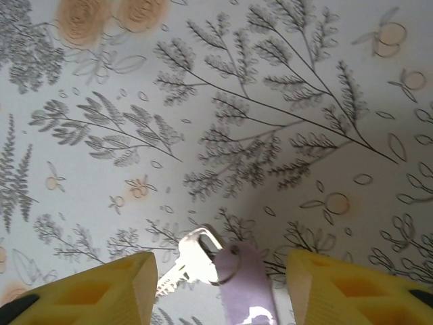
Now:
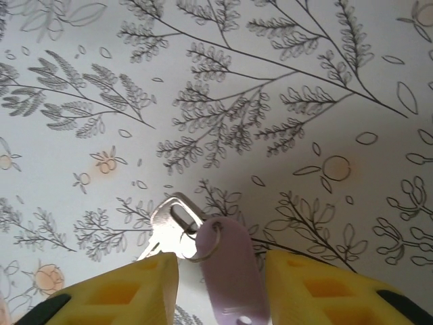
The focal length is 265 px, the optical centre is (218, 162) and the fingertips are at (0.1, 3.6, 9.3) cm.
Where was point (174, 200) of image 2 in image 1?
[202, 230]
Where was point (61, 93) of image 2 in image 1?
[104, 127]
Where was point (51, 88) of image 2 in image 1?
[95, 123]
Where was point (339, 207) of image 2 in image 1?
[339, 237]
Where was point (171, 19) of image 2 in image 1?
[200, 72]
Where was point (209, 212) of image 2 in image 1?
[226, 236]
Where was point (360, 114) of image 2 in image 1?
[357, 159]
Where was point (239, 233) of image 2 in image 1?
[253, 256]
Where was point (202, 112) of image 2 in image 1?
[223, 150]
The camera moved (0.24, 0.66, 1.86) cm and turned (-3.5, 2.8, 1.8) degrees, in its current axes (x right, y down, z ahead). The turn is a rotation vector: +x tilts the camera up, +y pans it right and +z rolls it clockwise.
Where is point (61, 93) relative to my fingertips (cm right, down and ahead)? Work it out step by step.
Match in image 1: (104, 127)
Lens distortion: small
Corrected for the turn = (104, 127) rotated by (3.5, -2.8, -1.8) degrees = (86, 113)
Disparity in x = 86 - 61 = 25 px
Pixels from centre = 86 - 218 = -132 px
Depth = (focal length * move right - pixels from centre * move ahead) / disparity = (265 * 0.24 - (-132) * 1.86) / 25 = (63.6 - (-245.52)) / 25 = 309.12 / 25 = 12.4 cm
Right of the camera = (x - centre x) * depth / focal length = (61 - 218) * 12.4 / 265 = -7.3 cm
Down from the camera = (y - centre y) * depth / focal length = (93 - 162) * 12.4 / 265 = -3.2 cm
From the fingertips = (right, down, depth) - fingertips = (-7.3, -3.2, 12.4) - (0.1, 3.6, 9.3) = (-7.4, -6.8, 3.1) cm
Between the fingers? no
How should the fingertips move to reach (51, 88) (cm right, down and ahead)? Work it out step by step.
Match in image 1: (95, 123)
Lens distortion: small
Corrected for the turn = (95, 123) rotated by (3.5, -2.8, -1.8) degrees = (76, 109)
Disparity in x = 76 - 51 = 25 px
Pixels from centre = 76 - 218 = -142 px
Depth = (focal length * move right - pixels from centre * move ahead) / disparity = (265 * 0.24 - (-142) * 1.86) / 25 = (63.6 - (-264.12)) / 25 = 327.72 / 25 = 13.1 cm
Right of the camera ≈ -8.4 cm
Down from the camera ≈ -3.7 cm
From the fingertips = (right, down, depth) - fingertips = (-8.4, -3.7, 13.1) - (0.1, 3.6, 9.3) = (-8.5, -7.3, 3.8) cm
Between the fingers? no
